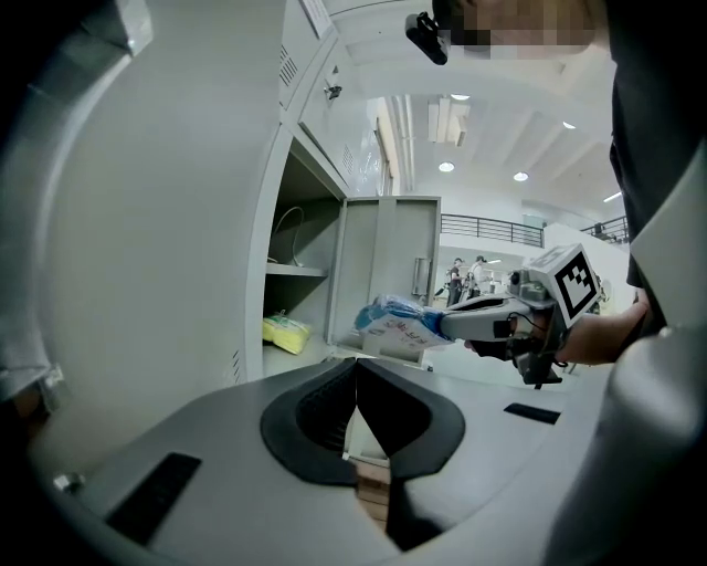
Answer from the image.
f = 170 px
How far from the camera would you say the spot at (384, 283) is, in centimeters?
41.4
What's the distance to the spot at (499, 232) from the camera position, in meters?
4.558
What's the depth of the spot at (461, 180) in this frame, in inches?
171.8
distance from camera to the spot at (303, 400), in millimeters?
61
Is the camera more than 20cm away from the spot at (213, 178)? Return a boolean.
false
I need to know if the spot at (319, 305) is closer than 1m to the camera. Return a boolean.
true
